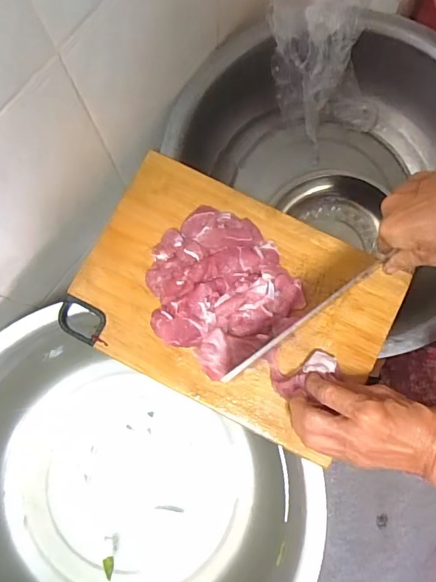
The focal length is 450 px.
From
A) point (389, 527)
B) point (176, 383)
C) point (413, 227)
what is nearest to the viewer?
point (413, 227)

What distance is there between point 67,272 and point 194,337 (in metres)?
0.234

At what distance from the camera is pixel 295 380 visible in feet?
1.481

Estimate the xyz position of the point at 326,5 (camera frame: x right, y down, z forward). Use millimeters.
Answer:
(132, -346, 546)

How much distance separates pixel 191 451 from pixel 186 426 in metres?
0.031

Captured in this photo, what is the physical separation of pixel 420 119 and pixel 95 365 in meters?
0.550

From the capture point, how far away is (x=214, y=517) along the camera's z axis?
1.793ft

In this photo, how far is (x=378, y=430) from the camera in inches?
15.20

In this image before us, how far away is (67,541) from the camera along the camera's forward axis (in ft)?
1.773

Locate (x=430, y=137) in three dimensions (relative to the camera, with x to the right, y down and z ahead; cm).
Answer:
(29.3, -21.2, 62.0)

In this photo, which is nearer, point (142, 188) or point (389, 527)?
point (142, 188)

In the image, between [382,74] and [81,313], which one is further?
[382,74]

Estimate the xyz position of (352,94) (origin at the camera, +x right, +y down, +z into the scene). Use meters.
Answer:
(0.187, -0.274, 0.626)

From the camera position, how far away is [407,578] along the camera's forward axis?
1045 millimetres

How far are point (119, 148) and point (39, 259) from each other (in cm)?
16.0

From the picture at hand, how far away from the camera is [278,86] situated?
62.1 centimetres

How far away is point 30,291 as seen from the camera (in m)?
0.564

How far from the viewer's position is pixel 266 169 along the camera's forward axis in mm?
646

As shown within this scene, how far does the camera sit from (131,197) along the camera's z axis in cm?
50.1

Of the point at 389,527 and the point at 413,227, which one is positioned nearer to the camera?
the point at 413,227

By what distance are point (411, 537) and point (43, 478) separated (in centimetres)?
89.9

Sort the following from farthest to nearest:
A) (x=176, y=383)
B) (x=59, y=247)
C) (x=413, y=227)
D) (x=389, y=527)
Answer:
1. (x=389, y=527)
2. (x=59, y=247)
3. (x=176, y=383)
4. (x=413, y=227)

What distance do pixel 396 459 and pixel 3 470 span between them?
45.4 centimetres
